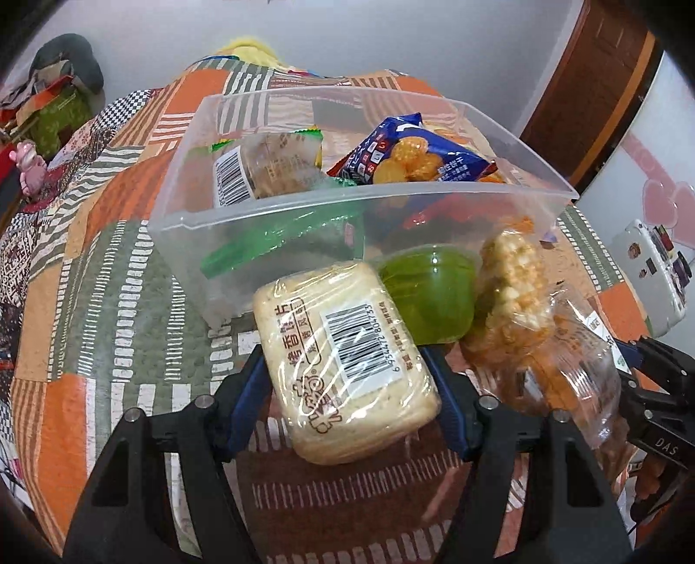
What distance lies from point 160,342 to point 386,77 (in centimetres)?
75.0

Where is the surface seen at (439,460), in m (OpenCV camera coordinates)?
(0.042, 0.083, 0.098)

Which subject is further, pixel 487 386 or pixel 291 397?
pixel 487 386

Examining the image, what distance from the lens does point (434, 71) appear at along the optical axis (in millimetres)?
1252

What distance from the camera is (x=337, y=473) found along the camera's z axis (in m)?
0.094

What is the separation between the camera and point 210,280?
0.335ft

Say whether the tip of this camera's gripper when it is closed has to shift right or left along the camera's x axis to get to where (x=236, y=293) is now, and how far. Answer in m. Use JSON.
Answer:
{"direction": "left", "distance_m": 0.052}

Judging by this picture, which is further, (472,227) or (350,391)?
(472,227)

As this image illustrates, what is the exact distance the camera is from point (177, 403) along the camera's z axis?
0.354ft

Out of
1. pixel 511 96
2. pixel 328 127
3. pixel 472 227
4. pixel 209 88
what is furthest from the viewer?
pixel 511 96

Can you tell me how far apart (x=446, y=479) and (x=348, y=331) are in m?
0.085

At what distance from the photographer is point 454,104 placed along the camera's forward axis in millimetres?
213

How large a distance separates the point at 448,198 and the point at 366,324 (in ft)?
0.214

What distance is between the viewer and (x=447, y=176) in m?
0.134

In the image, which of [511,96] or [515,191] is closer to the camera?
[515,191]

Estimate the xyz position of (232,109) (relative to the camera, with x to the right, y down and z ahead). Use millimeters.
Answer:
(-90, -133, 162)

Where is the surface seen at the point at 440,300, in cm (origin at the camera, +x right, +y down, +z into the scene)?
(4.1, 0.9, 11.3)

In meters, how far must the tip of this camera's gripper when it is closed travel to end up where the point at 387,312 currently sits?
0.038

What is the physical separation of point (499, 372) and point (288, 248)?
0.124m

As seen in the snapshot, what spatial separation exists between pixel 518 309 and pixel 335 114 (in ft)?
0.666

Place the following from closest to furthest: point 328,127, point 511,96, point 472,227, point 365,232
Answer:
point 365,232 < point 472,227 < point 328,127 < point 511,96

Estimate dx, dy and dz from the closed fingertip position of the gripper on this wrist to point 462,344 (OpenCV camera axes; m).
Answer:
(0.063, 0.001, 0.005)

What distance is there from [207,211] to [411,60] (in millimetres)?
1766

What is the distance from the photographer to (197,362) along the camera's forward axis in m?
0.123

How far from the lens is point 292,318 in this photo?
9.8cm

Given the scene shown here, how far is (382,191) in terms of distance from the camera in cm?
9.7

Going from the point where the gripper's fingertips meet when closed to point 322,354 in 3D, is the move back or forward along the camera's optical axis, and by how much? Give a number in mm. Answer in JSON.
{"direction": "back", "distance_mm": 39}
